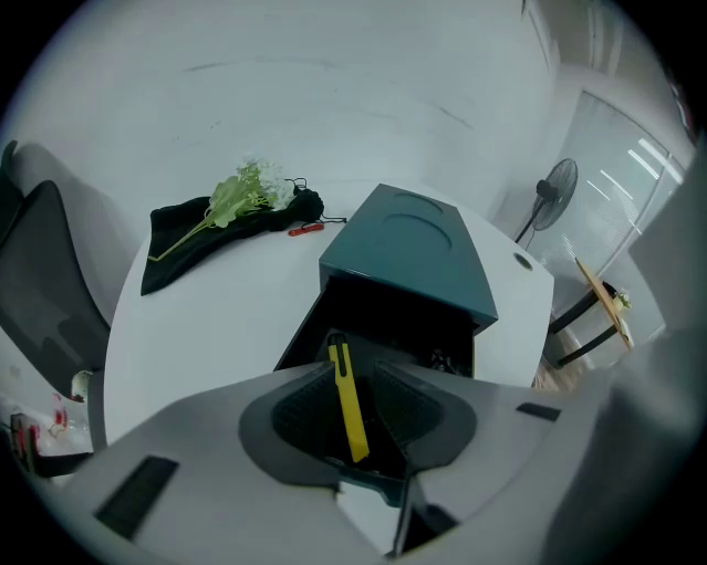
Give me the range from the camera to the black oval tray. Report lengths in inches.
I can't spot any black oval tray.
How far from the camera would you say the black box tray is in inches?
It's 5.2 inches away.
